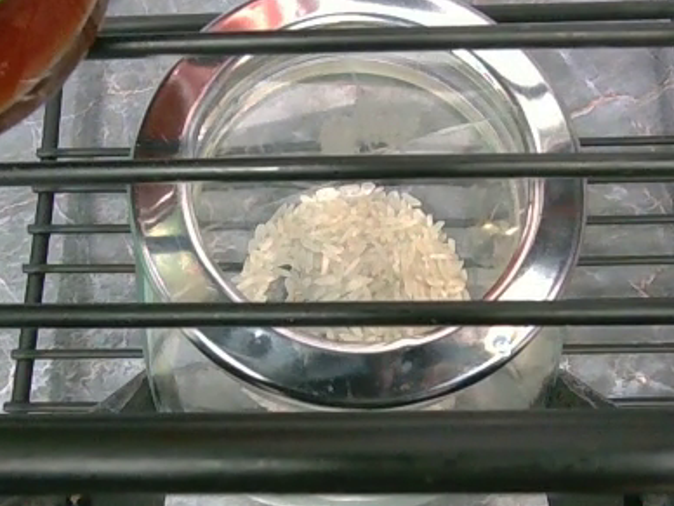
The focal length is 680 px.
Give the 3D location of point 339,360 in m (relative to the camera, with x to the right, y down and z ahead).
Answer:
(0.000, 0.018, 0.109)

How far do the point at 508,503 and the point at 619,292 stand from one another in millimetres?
75

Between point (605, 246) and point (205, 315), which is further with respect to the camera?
point (605, 246)

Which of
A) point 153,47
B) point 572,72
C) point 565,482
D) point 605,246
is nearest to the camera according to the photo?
point 565,482

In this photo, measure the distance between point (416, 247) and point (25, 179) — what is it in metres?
0.071

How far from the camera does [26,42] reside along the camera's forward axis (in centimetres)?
7.6

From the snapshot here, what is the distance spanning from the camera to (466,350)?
0.111 meters

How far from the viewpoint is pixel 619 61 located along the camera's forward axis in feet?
0.796

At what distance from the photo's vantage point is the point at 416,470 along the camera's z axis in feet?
0.216

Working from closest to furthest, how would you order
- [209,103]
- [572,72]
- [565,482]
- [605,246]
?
[565,482], [209,103], [605,246], [572,72]

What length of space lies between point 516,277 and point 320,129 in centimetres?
4.5

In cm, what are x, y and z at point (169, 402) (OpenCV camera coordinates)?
(-3.2, 2.9, 13.2)

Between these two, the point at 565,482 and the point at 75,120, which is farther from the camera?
the point at 75,120

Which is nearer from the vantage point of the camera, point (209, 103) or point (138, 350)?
point (209, 103)

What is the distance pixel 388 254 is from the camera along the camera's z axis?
0.431 ft

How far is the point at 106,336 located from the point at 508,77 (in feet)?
0.512

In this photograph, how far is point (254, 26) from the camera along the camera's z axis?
0.416 feet

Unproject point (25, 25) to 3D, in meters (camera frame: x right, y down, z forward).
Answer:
(-0.033, -0.024, 0.074)

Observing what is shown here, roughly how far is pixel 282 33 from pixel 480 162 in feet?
0.104

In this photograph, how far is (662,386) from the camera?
0.667 ft

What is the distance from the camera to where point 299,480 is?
6.7cm

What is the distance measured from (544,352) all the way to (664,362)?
0.098 m

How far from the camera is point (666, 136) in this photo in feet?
0.737
